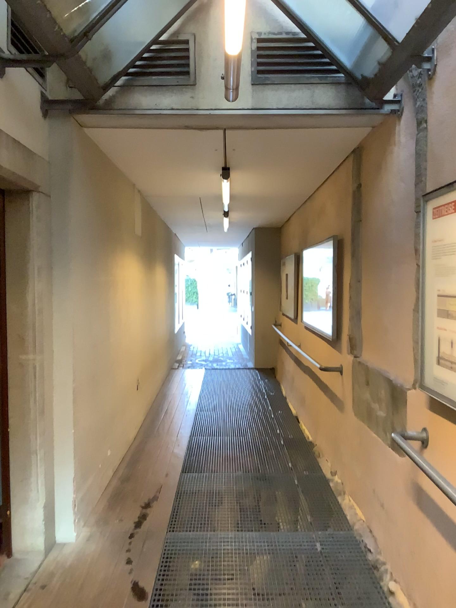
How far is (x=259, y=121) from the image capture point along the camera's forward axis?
3.04 m

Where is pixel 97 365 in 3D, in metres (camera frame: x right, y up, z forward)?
(-0.94, -0.46, 3.65)

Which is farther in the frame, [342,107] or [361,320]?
[361,320]

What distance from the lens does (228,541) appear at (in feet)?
10.2

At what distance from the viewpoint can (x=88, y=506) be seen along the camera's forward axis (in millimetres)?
3387

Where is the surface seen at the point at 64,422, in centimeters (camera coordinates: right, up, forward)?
(-101, -74, 312)

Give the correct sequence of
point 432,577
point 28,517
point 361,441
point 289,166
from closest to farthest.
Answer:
point 432,577 → point 28,517 → point 361,441 → point 289,166

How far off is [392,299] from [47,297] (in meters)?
2.02

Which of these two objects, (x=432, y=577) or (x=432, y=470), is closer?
(x=432, y=470)

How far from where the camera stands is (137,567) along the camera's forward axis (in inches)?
111

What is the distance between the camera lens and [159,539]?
10.3 ft

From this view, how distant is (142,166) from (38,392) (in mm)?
2171

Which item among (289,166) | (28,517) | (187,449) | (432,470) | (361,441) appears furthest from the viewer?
(187,449)

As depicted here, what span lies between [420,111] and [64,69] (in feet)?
5.87

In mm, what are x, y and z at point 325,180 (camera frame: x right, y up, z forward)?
(897, 1132, 4727)

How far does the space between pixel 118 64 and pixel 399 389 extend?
241 cm

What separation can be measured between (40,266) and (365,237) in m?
2.24

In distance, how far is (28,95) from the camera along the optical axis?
104 inches

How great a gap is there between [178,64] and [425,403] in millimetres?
2347

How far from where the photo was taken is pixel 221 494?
3.81 metres

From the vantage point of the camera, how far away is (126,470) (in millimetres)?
4234

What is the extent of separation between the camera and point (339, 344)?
4.28m

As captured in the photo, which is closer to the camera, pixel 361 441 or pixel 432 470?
pixel 432 470
